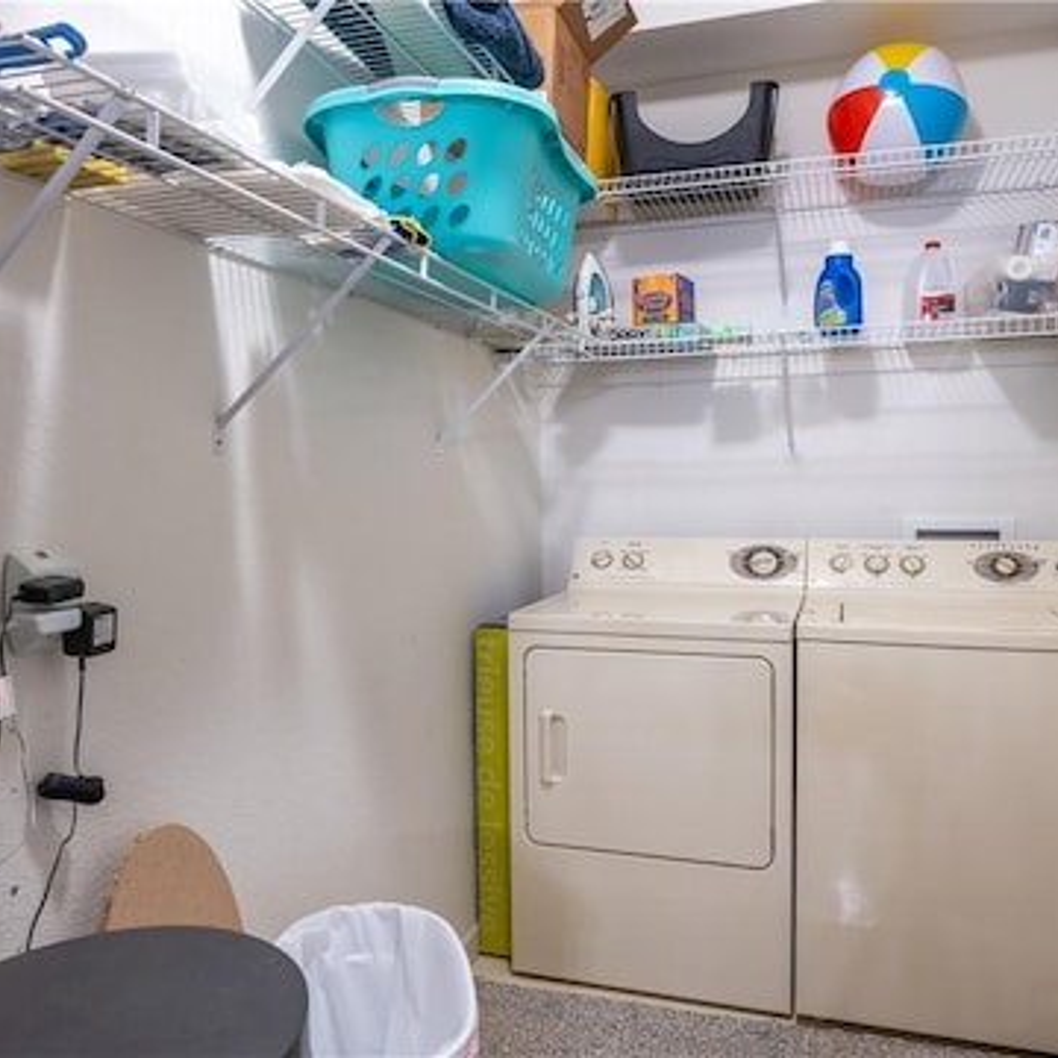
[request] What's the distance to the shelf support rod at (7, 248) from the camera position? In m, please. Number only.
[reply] 1.13
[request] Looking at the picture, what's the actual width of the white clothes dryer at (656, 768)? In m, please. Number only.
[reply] 0.64
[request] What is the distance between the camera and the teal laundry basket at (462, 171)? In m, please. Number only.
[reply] 1.70
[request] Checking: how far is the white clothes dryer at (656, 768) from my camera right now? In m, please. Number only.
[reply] 2.42
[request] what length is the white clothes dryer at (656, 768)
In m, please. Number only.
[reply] 1.05
